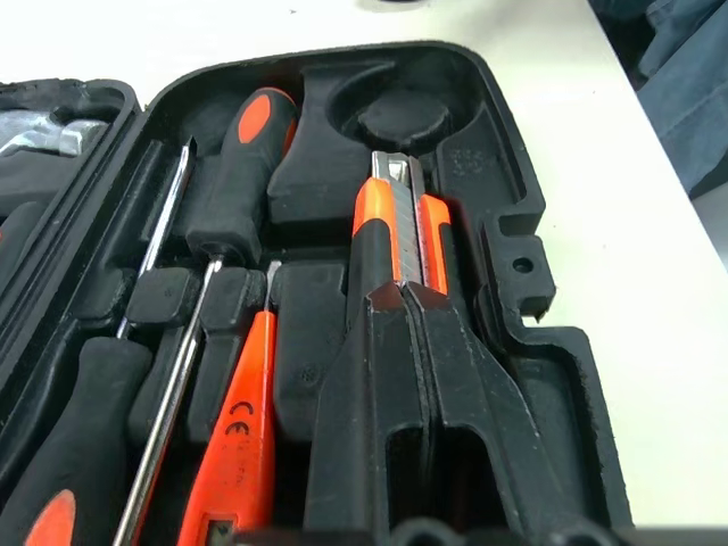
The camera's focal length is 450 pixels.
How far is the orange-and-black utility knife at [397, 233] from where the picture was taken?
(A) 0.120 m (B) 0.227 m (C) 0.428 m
(A) 0.120 m

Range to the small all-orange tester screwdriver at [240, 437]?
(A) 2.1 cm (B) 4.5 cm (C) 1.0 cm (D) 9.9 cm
(D) 9.9 cm

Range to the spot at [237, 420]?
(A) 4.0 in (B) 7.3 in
(A) 4.0 in

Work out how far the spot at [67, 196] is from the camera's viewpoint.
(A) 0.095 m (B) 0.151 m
(B) 0.151 m

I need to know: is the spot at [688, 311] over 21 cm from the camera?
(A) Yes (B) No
(B) No

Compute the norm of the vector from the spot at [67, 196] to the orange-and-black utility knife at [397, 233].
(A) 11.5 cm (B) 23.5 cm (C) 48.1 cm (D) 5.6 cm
(A) 11.5 cm

